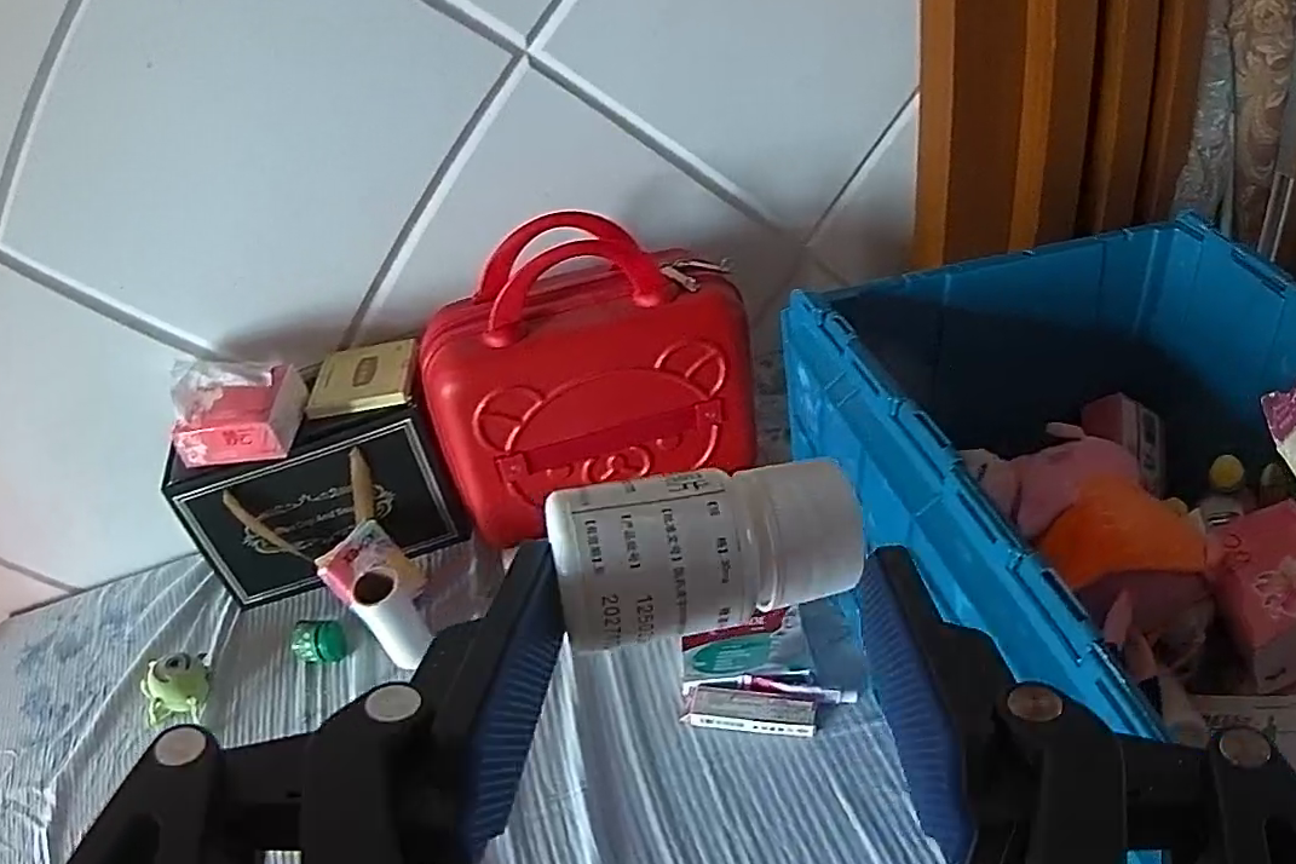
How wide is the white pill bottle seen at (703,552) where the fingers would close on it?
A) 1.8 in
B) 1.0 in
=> B) 1.0 in
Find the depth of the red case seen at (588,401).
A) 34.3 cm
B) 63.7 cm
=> B) 63.7 cm
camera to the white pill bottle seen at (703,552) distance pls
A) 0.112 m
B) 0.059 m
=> A) 0.112 m
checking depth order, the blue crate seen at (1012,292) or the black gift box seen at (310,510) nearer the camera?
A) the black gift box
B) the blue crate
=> B) the blue crate
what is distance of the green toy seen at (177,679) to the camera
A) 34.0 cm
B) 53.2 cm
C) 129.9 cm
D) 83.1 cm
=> B) 53.2 cm
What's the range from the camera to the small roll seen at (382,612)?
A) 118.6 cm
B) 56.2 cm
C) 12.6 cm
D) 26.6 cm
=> B) 56.2 cm
